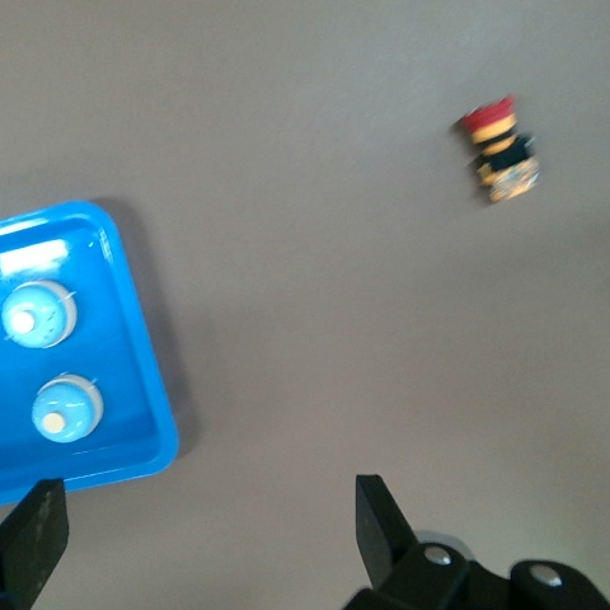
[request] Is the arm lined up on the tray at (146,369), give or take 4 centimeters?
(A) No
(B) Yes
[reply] A
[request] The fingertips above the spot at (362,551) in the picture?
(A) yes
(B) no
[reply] A
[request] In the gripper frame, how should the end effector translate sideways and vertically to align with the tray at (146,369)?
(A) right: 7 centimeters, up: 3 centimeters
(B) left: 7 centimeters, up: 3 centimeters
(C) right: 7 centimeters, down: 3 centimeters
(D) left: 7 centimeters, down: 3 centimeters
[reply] D
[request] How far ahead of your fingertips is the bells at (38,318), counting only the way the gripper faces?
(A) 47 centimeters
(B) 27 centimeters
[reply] B
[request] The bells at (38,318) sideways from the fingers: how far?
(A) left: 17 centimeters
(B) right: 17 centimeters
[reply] A
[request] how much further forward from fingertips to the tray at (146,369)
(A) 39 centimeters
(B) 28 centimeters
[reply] B
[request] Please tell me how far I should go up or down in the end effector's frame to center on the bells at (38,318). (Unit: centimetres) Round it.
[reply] up: 2 centimeters
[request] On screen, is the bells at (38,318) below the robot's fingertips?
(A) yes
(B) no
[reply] B
